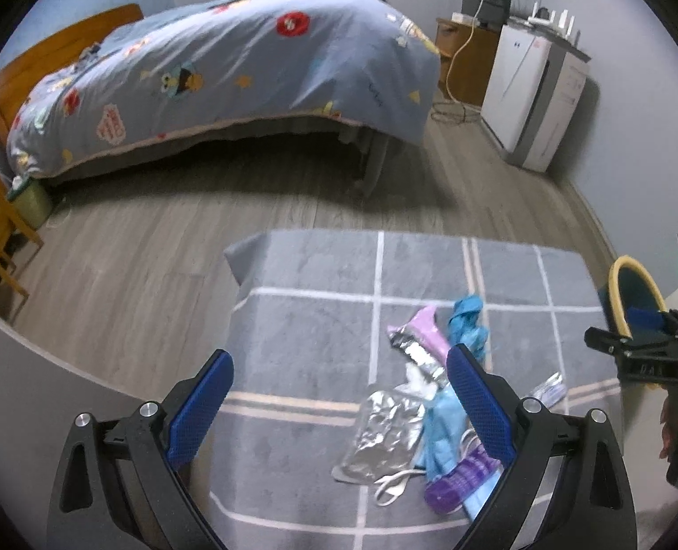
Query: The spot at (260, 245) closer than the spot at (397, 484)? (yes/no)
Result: No
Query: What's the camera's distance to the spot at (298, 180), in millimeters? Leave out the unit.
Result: 760
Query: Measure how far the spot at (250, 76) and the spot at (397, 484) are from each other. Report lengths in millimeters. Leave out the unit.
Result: 782
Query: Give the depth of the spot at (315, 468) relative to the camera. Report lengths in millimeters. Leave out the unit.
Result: 201
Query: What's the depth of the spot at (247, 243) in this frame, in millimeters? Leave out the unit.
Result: 360
